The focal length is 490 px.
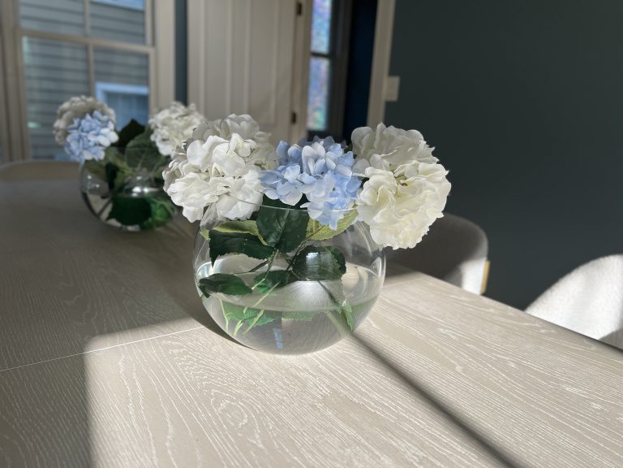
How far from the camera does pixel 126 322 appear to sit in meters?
0.66

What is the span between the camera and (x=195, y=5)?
3031 millimetres

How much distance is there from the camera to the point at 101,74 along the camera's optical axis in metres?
3.00

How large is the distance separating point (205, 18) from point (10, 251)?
257 centimetres

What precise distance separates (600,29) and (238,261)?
1.92 meters

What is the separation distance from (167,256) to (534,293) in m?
1.71

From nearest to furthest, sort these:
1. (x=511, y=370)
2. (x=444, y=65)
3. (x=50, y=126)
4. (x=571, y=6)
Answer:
1. (x=511, y=370)
2. (x=571, y=6)
3. (x=444, y=65)
4. (x=50, y=126)

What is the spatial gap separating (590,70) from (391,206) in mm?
1815

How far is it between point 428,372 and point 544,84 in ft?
6.08

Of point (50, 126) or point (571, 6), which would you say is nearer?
point (571, 6)

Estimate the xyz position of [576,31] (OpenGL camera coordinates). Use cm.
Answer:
(104, 79, -192)

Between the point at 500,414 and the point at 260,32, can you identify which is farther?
the point at 260,32

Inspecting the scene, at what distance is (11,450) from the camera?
1.36ft

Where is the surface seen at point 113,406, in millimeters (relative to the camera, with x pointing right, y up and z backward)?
(-193, -168, -478)

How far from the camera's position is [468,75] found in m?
2.33

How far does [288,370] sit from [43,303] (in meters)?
0.40

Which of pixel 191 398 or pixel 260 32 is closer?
pixel 191 398

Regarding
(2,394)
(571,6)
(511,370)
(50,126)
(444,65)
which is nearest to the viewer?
(2,394)

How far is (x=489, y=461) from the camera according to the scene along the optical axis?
44 cm

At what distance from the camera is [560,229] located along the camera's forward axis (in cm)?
202

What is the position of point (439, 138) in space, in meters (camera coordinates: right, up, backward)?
(0.65, 0.49, -2.50)

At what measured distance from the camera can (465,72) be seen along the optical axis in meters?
2.35

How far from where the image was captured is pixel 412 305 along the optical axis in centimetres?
79
